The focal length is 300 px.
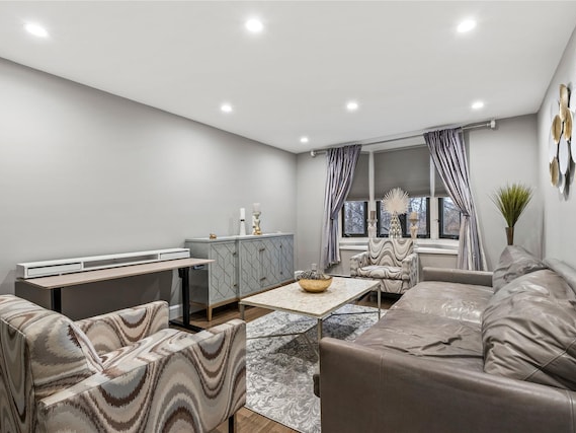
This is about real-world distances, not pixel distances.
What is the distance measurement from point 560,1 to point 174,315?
4.41 metres

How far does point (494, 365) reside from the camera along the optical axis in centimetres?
109

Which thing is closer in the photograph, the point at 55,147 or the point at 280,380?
the point at 280,380

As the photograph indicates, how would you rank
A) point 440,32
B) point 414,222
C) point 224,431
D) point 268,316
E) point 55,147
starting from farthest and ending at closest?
point 414,222 → point 268,316 → point 55,147 → point 440,32 → point 224,431

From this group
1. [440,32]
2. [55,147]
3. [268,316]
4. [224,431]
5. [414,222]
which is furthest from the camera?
[414,222]

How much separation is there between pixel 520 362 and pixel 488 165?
3.86m

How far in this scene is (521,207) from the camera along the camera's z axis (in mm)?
3540

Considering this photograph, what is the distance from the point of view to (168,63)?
8.44 ft

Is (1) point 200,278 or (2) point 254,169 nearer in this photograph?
(1) point 200,278

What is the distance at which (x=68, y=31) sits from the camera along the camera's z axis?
2.14 m

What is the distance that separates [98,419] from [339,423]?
3.11ft

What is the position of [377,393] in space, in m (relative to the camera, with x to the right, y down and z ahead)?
(0.36, 0.71, 1.20)

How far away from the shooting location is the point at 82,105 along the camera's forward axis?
9.63 feet

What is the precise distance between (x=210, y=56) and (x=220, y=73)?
0.96 ft

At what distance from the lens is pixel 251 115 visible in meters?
3.85

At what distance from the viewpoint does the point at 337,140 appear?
510 cm

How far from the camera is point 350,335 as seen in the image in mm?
3038

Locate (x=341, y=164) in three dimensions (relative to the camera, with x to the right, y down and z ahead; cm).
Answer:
(94, -91, 529)

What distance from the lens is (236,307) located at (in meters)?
4.16

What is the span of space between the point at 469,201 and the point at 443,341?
3098 millimetres

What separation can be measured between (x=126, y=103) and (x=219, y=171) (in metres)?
1.45

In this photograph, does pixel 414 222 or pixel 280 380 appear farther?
pixel 414 222

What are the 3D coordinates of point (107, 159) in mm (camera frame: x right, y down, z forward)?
(-1852, -584, 3124)
